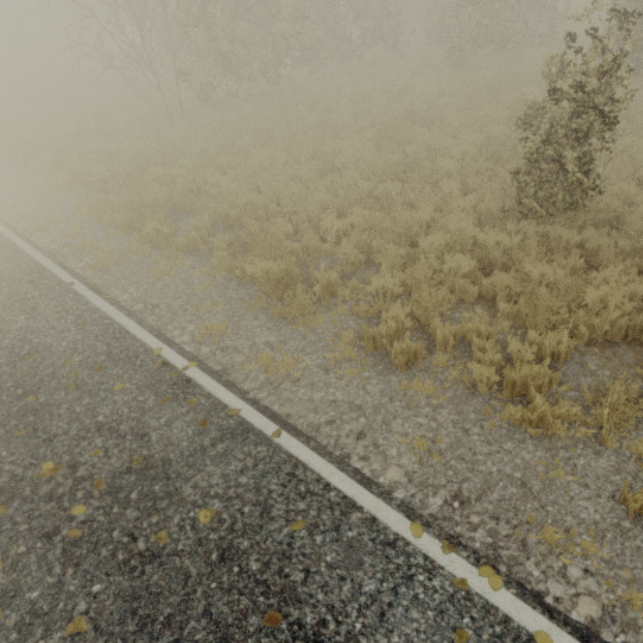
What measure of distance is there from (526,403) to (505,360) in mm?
767

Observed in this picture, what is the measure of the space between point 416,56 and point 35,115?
55.5 ft

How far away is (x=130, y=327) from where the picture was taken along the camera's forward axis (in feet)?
23.6

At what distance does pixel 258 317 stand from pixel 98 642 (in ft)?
15.2

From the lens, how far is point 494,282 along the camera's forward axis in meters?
6.86

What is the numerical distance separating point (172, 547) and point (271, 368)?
2.50 m

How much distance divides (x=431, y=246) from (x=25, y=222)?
10001 mm

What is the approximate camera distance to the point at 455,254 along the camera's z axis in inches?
292

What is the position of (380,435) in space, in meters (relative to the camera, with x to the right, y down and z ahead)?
(0.68, 1.31, 4.91)

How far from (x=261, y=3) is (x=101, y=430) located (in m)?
17.4

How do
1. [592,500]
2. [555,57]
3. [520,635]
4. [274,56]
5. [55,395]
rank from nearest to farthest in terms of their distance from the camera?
[520,635] < [592,500] < [55,395] < [555,57] < [274,56]

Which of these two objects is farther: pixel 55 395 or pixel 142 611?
pixel 55 395

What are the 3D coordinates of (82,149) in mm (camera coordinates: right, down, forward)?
(-8115, -5776, 16886)

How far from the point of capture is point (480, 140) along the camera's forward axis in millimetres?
11119

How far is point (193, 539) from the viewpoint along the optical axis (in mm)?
4021

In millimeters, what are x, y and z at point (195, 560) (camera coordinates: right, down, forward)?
(-1103, 2124, 3847)

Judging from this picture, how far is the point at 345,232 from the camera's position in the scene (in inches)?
376

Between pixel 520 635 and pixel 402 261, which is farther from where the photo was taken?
pixel 402 261

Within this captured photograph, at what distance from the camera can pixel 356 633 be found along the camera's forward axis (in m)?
3.16

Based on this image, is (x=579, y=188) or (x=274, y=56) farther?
(x=274, y=56)

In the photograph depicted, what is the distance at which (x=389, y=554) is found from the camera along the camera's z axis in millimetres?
3641

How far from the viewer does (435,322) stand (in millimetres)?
5997

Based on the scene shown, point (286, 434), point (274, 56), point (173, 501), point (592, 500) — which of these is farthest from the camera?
point (274, 56)
